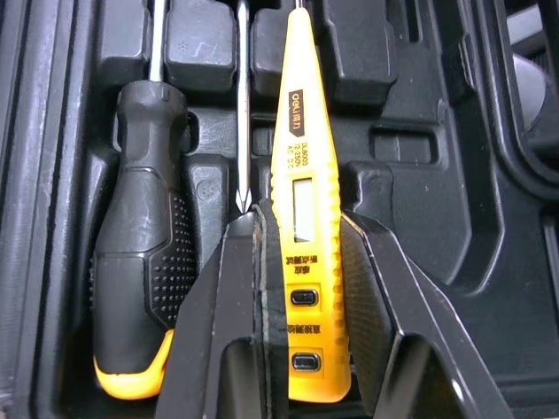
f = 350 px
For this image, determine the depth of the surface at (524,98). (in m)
0.137
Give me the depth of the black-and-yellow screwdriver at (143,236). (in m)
0.091
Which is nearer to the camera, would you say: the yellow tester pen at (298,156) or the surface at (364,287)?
surface at (364,287)
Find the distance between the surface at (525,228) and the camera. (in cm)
12.1
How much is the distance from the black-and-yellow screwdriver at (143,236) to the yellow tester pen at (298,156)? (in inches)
1.9
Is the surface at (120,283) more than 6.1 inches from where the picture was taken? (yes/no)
No
